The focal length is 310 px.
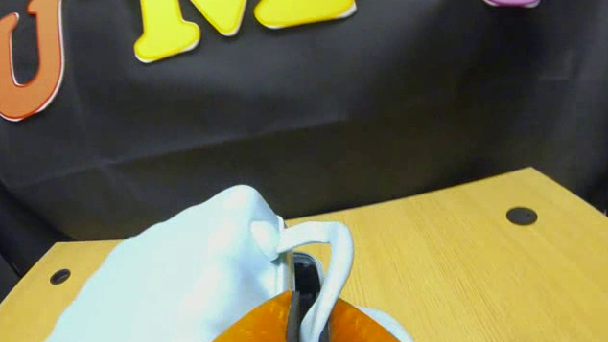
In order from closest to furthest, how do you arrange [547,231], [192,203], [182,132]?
[547,231], [182,132], [192,203]

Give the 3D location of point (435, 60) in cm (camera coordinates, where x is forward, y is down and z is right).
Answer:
(41.1, -19.2, 20.1)

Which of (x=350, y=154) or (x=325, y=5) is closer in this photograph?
(x=325, y=5)

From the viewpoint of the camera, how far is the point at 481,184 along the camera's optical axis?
19.51 inches

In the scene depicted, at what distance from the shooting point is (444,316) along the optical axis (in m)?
0.274

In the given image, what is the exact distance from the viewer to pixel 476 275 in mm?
313

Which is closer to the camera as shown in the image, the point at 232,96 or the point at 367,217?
the point at 232,96

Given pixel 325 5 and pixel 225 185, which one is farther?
pixel 225 185

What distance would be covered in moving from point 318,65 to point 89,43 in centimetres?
39.8

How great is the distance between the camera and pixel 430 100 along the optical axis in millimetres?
438

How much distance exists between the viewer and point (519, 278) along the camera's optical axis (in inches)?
11.10

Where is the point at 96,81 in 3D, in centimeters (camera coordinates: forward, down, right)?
(41.4, -17.0, -35.4)

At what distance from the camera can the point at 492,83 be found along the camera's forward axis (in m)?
0.427

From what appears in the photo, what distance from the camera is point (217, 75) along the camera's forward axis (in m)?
0.415

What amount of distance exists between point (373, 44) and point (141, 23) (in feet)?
1.180

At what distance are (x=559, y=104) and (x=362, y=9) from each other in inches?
16.90

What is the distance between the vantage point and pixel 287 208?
52.0 centimetres

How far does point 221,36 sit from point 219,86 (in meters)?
0.085

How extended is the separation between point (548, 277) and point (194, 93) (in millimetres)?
561

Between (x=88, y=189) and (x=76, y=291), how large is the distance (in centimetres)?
22.7

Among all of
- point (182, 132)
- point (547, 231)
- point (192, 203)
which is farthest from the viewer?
point (192, 203)

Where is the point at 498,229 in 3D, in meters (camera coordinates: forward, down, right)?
(0.375, 0.098, 0.282)

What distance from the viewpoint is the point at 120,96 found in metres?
0.425
